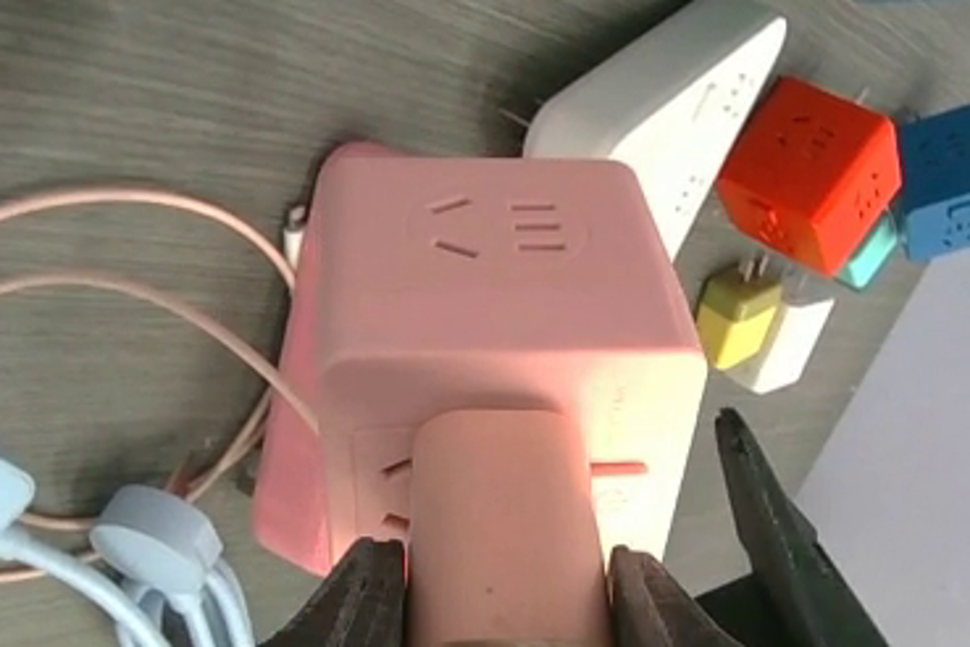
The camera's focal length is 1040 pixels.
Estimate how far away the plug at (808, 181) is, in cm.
46.6
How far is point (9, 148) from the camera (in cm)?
23.7
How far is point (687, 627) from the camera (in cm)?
10.0
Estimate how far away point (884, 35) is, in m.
0.536
